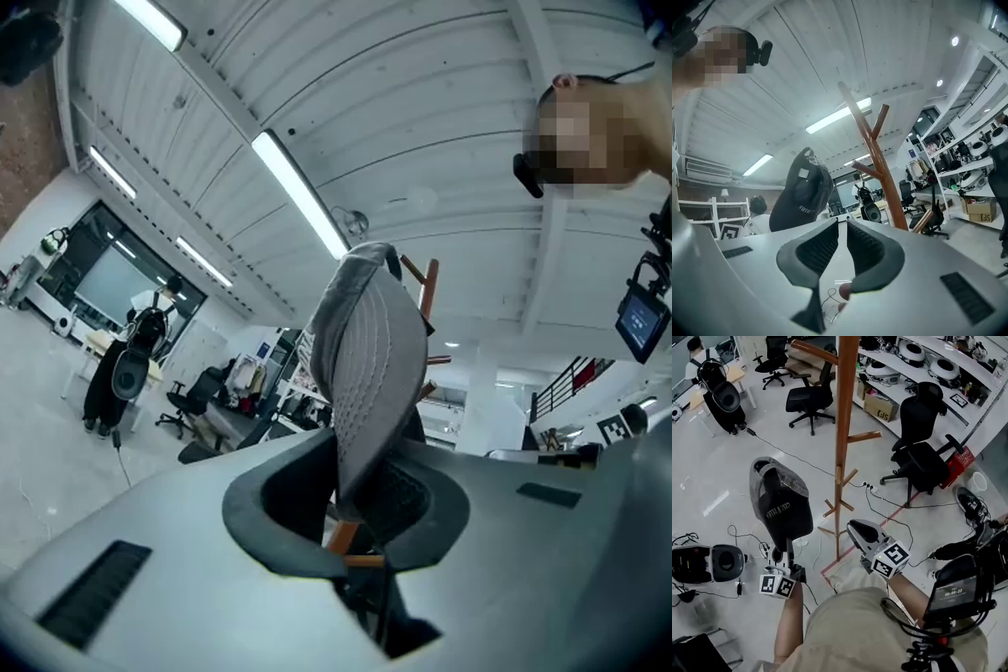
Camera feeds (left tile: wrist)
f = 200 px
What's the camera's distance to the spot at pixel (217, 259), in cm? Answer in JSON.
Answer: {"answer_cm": 320.5}
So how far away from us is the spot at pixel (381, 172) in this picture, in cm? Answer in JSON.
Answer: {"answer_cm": 123.7}
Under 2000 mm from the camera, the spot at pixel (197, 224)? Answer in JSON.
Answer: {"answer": false}
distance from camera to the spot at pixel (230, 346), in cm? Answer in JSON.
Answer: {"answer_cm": 465.7}
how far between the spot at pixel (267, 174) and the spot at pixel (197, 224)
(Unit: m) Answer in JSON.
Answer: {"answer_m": 1.750}
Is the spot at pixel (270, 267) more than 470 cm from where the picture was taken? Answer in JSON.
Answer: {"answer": false}
